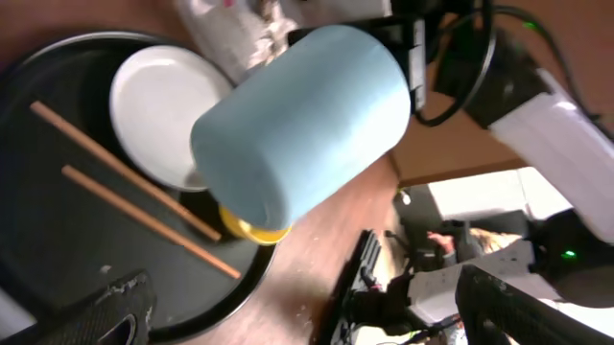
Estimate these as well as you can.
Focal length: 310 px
The spot at pixel column 516, row 300 is less than 5 cm from camera, true? Yes or no? no
Give the depth of the spot at pixel column 248, row 173 relative to the camera. In cm, please. Number only. 12.4
how much farther is the spot at pixel column 249, row 298 compared to the spot at pixel column 100, row 149
In cm, please. Number only. 11.7
the depth at the spot at pixel column 405, row 175? In cm, please. Number only. 111.1
